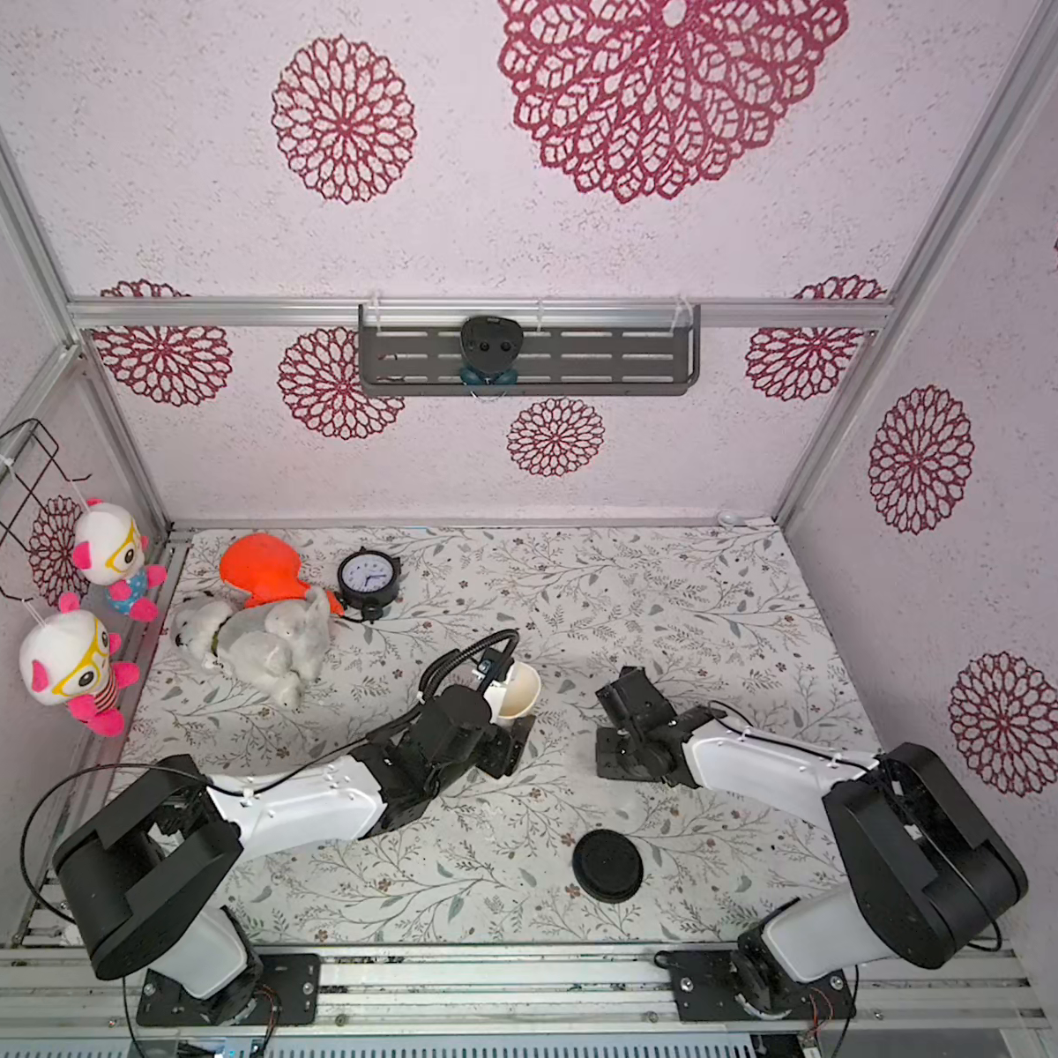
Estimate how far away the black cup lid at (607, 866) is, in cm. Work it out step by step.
Endpoints: (570, 866), (644, 866)
True span: about 9.5 cm
Span in the image = 644 - 570 = 74 px
Focal length: about 660 px
Distance = focal length * true span / span in the image = 660 * 9.5 / 74 = 84.7 cm
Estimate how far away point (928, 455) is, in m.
0.921
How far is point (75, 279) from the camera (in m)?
0.923
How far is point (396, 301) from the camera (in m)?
0.934
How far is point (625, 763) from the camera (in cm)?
80.7
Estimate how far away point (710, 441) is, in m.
1.157
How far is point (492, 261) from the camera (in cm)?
90.9
